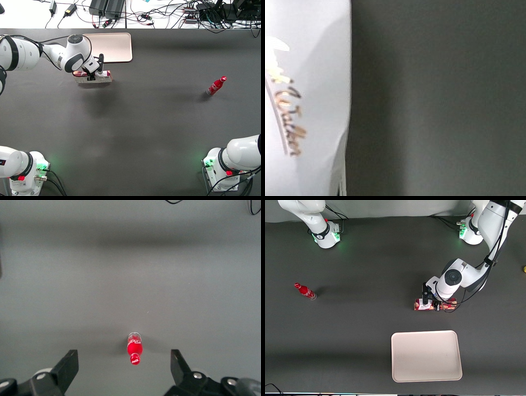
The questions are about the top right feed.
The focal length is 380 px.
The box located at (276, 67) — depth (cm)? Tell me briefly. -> The distance from the camera to the box located at (276, 67) is 9.3 centimeters.
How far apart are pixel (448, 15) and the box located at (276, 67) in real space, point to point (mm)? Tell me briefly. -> The direct distance between pixel (448, 15) and the box located at (276, 67) works out to 124 millimeters.
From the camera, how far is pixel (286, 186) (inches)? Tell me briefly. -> Looking through the camera, pixel (286, 186) is about 3.9 inches away.
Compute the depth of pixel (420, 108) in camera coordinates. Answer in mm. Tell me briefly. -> The estimated depth of pixel (420, 108) from the camera is 203 millimeters.
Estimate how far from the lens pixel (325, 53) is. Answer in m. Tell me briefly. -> Along the camera's viewing axis, pixel (325, 53) is 0.097 meters out.
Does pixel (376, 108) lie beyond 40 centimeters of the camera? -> no
